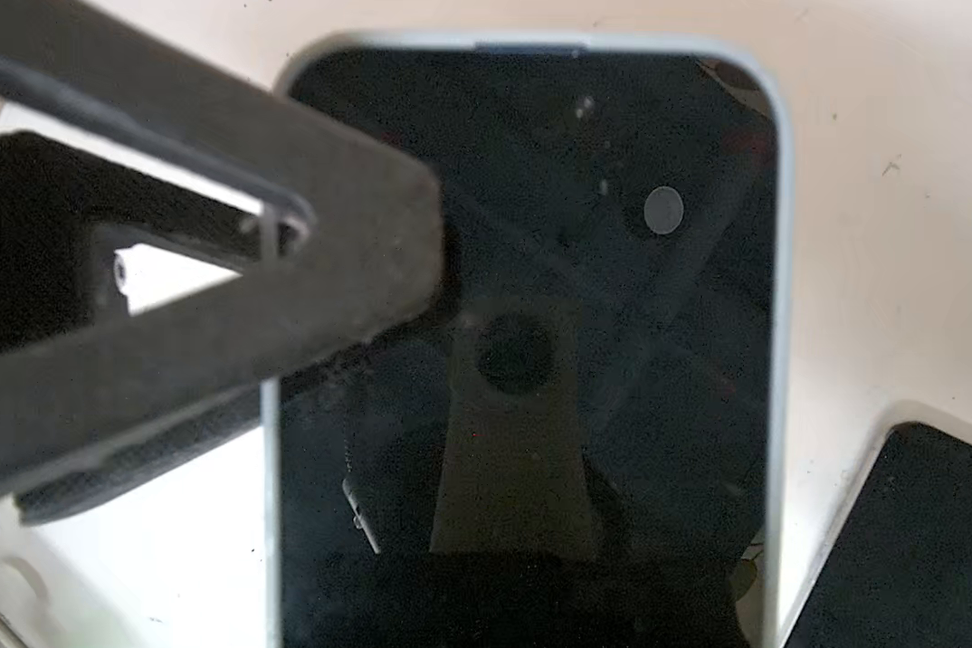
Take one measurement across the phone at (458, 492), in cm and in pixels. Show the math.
True size ≈ 7.0 cm
Opposite edges: (277, 488), (769, 500)
Size in the image = √((769 − 277)² + (500 − 488)²) = 492 px
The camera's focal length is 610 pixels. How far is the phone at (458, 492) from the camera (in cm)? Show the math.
Distance from the camera = focal length × true size ÷ size in the image = 610 × 7.0 ÷ 492 = 8.7 cm
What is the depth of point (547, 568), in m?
0.086
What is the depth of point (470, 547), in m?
0.086
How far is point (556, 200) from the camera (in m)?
0.084
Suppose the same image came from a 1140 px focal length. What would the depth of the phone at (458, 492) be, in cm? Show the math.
Distance from the camera = focal length × true size ÷ size in the image = 1140 × 7.0 ÷ 492 = 16.2 cm
